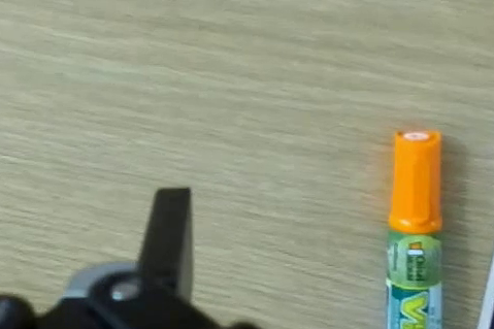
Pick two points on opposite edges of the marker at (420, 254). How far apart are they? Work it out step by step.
True size: about 1.9 cm
Opposite edges: (386, 254), (440, 255)
Size in the image = sqrt((440 - 386)^2 + (255 - 254)^2) = 54 px
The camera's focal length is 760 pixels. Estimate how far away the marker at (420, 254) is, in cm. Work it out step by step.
Depth = focal length * true size / size in the image = 760 * 1.9 / 54 = 26.7 cm
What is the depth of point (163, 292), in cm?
11.5
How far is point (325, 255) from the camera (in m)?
0.297
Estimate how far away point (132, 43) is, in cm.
26.9
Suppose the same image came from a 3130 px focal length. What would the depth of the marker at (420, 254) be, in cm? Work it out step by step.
Depth = focal length * true size / size in the image = 3130 * 1.9 / 54 = 110.1 cm
